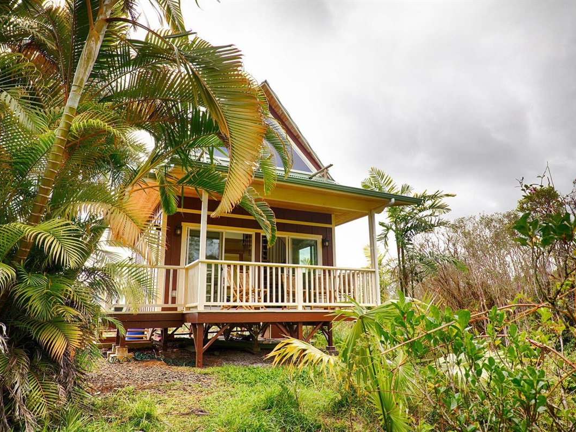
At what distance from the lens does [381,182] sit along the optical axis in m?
13.5

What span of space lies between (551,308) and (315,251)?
10.0 metres

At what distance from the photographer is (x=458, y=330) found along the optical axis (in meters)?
2.00

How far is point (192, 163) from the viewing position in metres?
5.75

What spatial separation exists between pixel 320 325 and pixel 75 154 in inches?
246

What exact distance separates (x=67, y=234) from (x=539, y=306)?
3.60 metres

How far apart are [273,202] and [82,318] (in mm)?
6588

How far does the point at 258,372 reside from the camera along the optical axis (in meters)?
6.27

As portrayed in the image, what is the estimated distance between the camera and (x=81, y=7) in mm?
4711

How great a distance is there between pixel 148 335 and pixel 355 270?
5.65 metres

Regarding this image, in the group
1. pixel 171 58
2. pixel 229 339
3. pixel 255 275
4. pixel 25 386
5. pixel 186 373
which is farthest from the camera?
pixel 229 339

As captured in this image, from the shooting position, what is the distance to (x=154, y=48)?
4.56 meters

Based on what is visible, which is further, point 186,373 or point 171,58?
point 186,373

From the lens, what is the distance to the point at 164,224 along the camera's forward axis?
9985mm

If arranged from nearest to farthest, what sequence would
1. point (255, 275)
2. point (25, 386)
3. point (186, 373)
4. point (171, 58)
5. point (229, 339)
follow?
point (25, 386), point (171, 58), point (186, 373), point (255, 275), point (229, 339)

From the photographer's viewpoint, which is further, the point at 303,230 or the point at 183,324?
the point at 303,230

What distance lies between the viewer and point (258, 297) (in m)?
9.45

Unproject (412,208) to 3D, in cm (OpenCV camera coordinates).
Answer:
(373, -23, 1277)

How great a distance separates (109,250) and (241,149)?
2.07 meters

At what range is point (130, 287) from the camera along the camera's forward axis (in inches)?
194

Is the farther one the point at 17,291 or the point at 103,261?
the point at 103,261

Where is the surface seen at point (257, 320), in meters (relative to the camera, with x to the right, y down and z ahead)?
(-0.58, 1.99, 8.15)

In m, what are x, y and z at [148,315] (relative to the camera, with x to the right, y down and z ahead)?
(-2.67, 1.89, 8.19)
